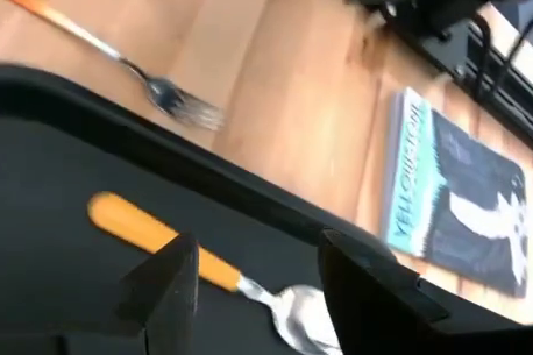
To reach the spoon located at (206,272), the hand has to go left.
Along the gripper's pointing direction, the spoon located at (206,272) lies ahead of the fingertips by 9 cm.
